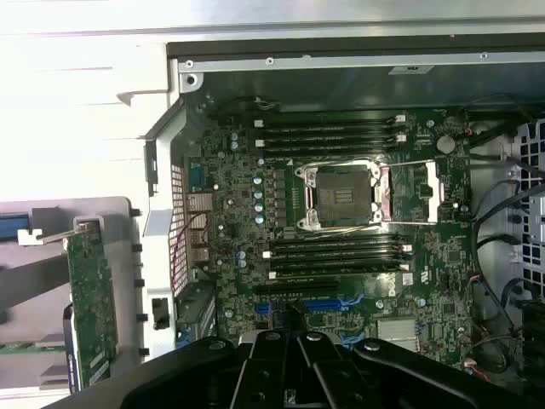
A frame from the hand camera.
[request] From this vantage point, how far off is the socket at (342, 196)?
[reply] 35.9 cm
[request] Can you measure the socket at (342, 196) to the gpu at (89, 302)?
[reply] 27.1 cm
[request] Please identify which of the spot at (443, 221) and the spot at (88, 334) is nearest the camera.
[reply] the spot at (88, 334)
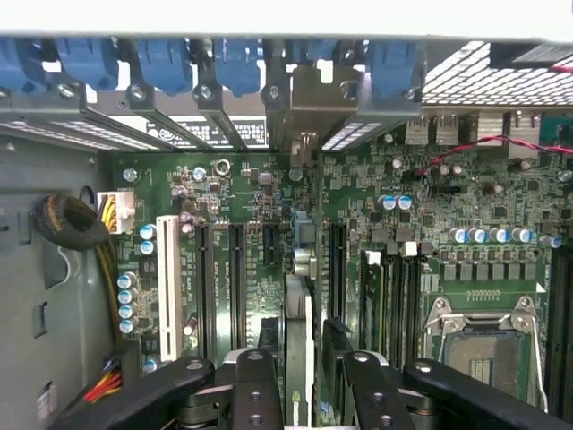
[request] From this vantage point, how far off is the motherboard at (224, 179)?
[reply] 21.4 cm
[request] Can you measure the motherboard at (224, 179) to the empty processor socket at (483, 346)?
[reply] 19.7 cm
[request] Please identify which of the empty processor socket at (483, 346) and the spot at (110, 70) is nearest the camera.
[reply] the spot at (110, 70)
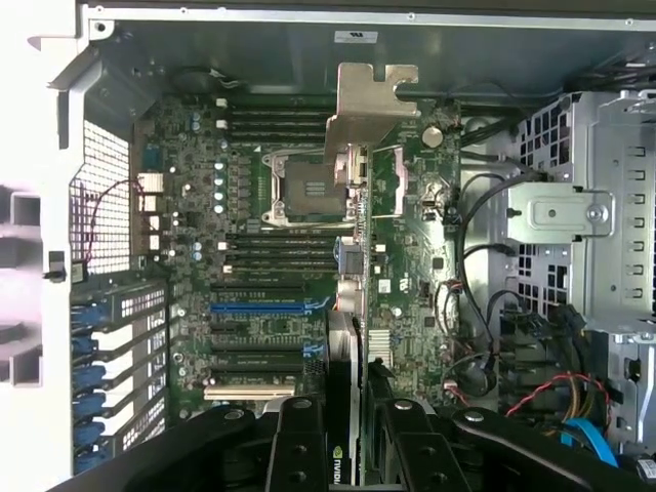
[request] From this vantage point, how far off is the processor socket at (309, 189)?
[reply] 39.0 cm
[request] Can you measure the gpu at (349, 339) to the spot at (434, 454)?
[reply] 6.3 cm
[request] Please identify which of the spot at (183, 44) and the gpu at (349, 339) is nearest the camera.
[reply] the gpu at (349, 339)
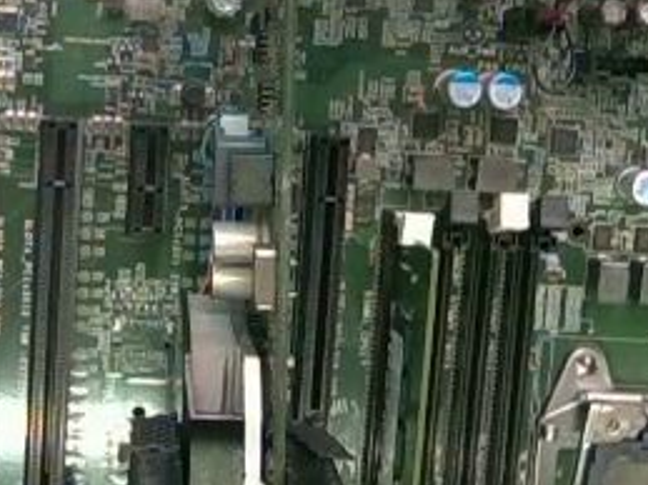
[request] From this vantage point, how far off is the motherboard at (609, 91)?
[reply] 24.3 cm
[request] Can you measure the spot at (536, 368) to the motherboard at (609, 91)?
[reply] 6.9 cm
